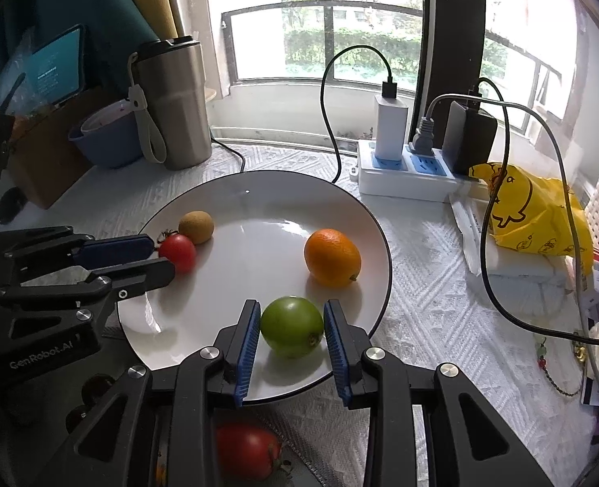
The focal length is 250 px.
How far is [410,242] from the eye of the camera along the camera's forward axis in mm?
183

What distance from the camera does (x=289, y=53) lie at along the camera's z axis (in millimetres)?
1369

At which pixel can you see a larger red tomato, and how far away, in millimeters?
(248, 450), 73 millimeters

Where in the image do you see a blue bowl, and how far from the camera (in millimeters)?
(107, 138), 235 millimeters

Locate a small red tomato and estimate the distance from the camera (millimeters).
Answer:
(177, 252), 154 millimeters

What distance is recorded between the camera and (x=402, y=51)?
114.7 centimetres

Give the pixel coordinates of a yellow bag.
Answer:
(538, 219)

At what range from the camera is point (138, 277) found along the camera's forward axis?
0.368ft

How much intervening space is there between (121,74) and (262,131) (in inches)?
59.37

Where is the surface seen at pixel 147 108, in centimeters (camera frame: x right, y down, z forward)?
(-16.3, -14.7, 20.2)

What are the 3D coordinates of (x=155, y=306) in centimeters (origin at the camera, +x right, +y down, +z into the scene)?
(-9.6, 4.3, 14.2)

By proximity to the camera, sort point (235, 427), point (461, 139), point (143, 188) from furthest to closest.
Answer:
1. point (143, 188)
2. point (461, 139)
3. point (235, 427)

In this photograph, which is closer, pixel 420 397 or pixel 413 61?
pixel 420 397

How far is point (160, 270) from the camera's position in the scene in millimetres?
126

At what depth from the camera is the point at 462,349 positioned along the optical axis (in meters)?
0.121

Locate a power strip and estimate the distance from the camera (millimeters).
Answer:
[404, 171], 206 millimeters

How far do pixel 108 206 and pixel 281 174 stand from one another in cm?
21.8

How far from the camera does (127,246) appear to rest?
5.31 inches

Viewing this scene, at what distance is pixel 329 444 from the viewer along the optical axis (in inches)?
3.73

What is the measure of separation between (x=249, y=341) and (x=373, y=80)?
70.74 inches

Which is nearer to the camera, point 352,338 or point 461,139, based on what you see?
point 352,338

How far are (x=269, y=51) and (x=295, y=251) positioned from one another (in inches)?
72.90

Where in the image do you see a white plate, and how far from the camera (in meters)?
(254, 195), 0.202 meters
